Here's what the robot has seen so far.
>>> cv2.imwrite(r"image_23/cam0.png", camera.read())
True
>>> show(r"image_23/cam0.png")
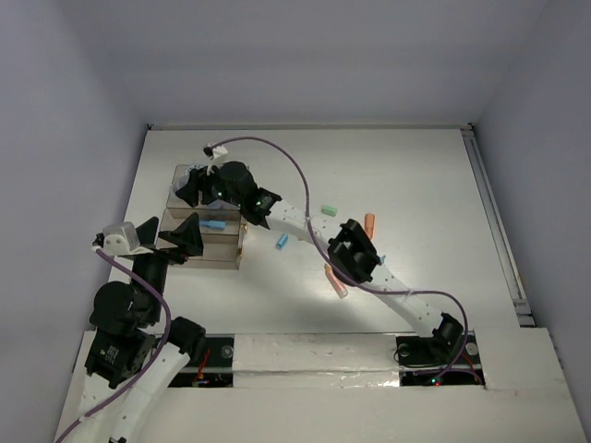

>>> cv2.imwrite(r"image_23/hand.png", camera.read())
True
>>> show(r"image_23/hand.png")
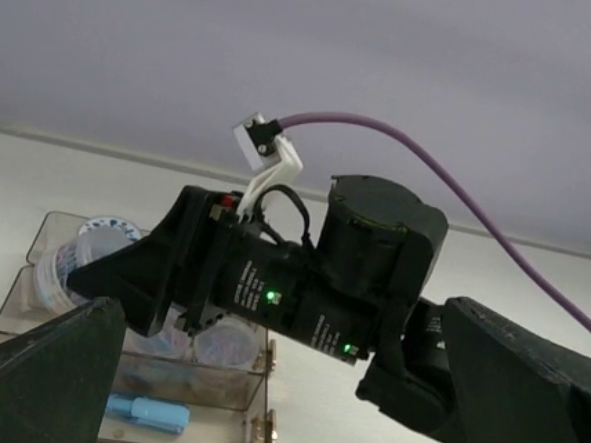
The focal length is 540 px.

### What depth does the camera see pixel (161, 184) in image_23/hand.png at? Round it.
About 72 cm.

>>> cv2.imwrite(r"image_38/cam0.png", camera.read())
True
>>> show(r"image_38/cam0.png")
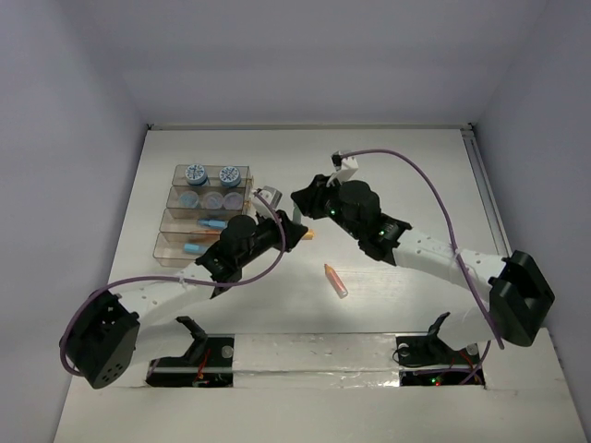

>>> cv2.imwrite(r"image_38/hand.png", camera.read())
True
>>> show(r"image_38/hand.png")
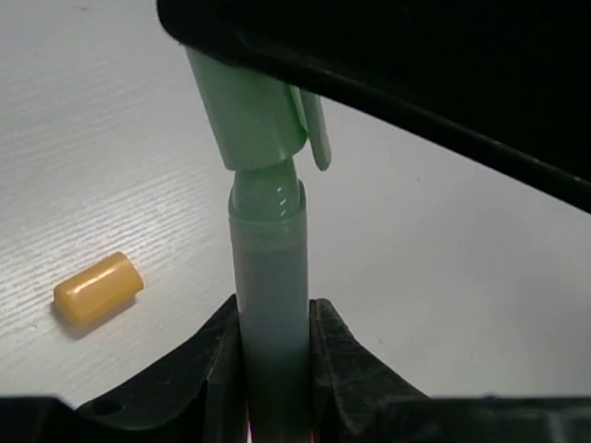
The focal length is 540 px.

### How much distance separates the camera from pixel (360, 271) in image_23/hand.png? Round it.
About 31 cm.

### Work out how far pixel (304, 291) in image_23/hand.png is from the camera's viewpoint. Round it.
About 34 cm.

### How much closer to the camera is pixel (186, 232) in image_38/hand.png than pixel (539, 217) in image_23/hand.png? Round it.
60 cm.

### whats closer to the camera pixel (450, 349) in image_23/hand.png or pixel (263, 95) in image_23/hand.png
Pixel (450, 349) in image_23/hand.png.

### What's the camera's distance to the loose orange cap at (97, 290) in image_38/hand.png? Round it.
About 27 cm.

